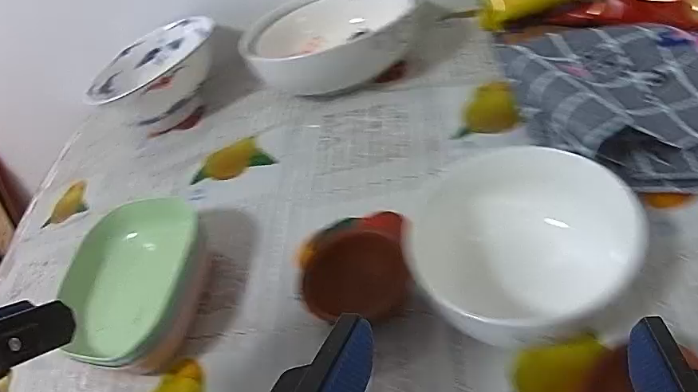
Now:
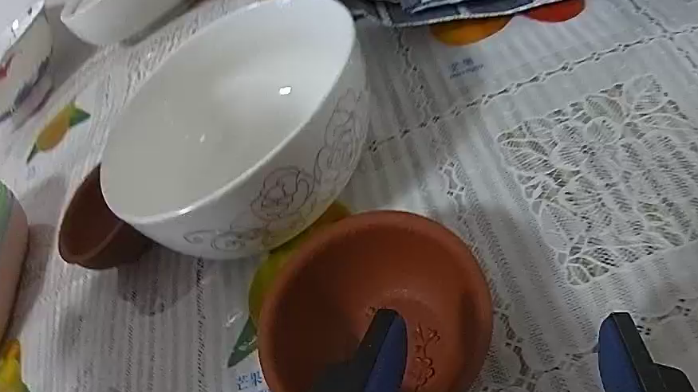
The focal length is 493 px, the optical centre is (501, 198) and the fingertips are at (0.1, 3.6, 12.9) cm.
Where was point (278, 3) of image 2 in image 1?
[556, 155]
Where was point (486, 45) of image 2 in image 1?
[680, 213]
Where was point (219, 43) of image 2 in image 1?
[499, 170]
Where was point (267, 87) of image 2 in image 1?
[537, 214]
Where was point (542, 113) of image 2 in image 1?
out of view
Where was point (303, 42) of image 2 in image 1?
[576, 194]
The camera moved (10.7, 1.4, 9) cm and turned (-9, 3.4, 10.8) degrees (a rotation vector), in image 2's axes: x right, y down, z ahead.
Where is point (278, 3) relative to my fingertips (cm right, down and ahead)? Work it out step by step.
In image 1: (556, 155)
Lens distortion: too large to triangulate
Depth: about 19.7 cm
Right of the camera: about -10.2 cm
Down from the camera: about -9.0 cm
From the fingertips = (right, down, depth) - fingertips = (-10.2, -9.0, 19.7) - (0.1, 3.6, 12.9) = (-10.3, -12.6, 6.8) cm
Is that point where the fingertips would close? no
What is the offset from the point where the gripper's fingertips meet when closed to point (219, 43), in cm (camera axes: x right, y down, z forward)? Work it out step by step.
In image 1: (499, 170)
Lens distortion: too large to triangulate
Depth: about 20.0 cm
Right of the camera: about -13.5 cm
Down from the camera: about -7.5 cm
From the fingertips = (right, down, depth) - fingertips = (-13.5, -7.5, 20.0) - (0.1, 3.6, 12.9) = (-13.6, -11.1, 7.1) cm
Is that point where the fingertips would close? no
